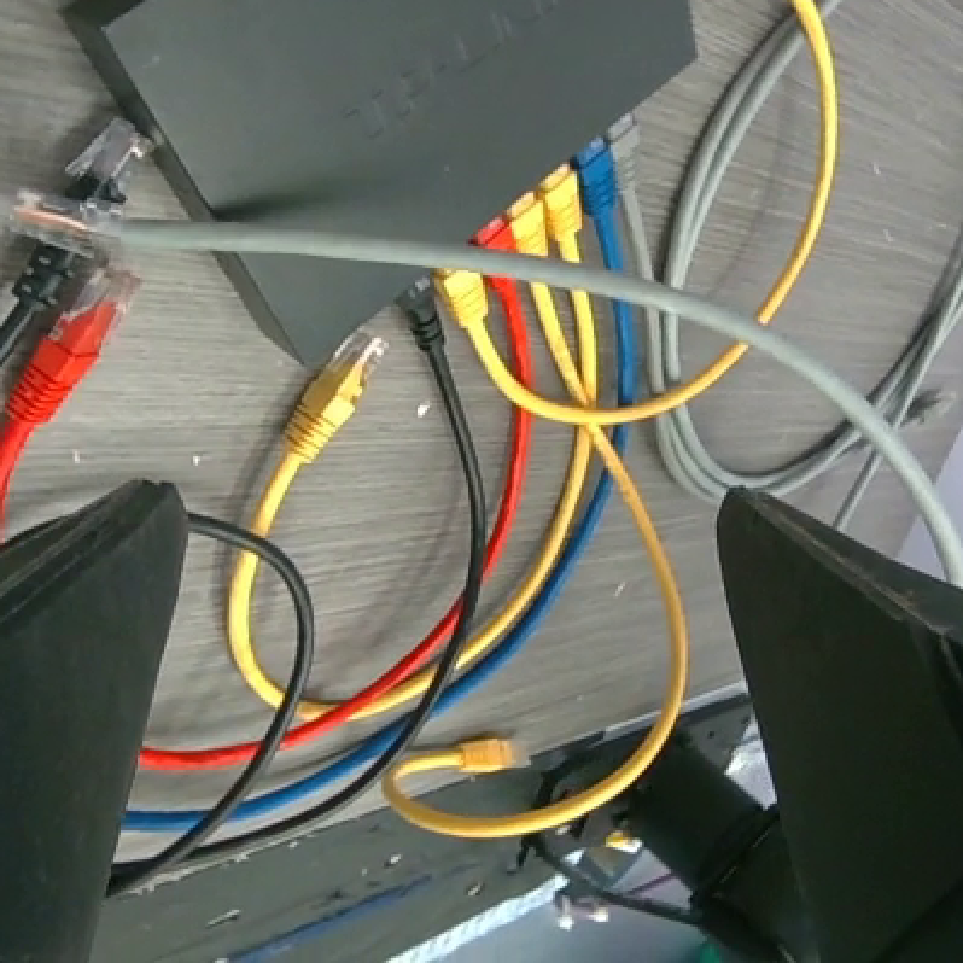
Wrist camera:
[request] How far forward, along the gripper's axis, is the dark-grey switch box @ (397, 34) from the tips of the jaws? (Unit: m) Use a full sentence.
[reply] Depth-wise, along the approach, the dark-grey switch box @ (397, 34) lies in front of the fingers by 0.128 meters.
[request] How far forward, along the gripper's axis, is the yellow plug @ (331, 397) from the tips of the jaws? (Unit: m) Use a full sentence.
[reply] Depth-wise, along the approach, the yellow plug @ (331, 397) lies in front of the fingers by 0.093 meters.
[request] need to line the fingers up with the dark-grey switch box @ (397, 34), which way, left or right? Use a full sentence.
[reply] With the gripper as reference, the dark-grey switch box @ (397, 34) sits to the left.
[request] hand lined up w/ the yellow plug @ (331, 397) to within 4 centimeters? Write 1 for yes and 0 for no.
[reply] 0
